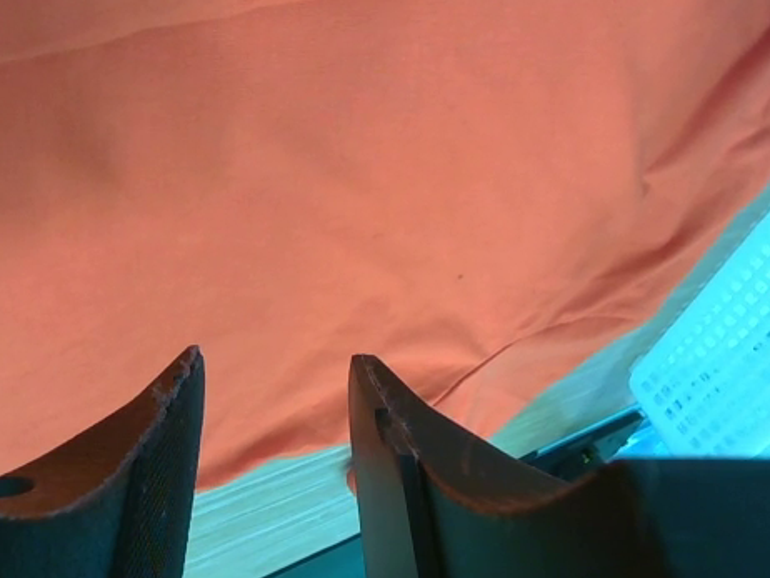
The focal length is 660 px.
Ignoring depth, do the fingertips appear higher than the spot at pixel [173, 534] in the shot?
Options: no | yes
yes
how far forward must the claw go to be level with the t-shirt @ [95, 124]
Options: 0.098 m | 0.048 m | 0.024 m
0.048 m
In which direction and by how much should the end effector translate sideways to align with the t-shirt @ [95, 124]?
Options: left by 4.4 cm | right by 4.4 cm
left by 4.4 cm
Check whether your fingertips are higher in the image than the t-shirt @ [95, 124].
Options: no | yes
no
